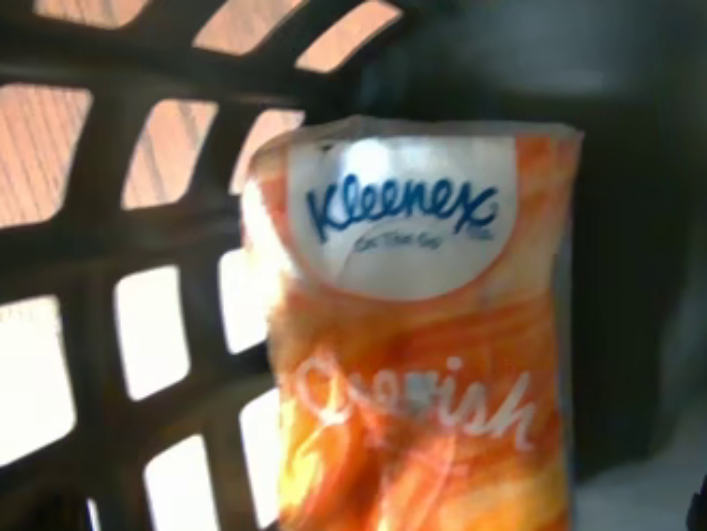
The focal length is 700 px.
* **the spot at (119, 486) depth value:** 106 mm
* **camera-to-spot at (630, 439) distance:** 131 mm
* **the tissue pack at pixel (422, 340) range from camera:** 107 mm
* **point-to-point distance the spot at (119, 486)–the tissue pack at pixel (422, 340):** 51 mm
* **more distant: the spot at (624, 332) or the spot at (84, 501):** the spot at (624, 332)
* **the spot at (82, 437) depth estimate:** 101 mm
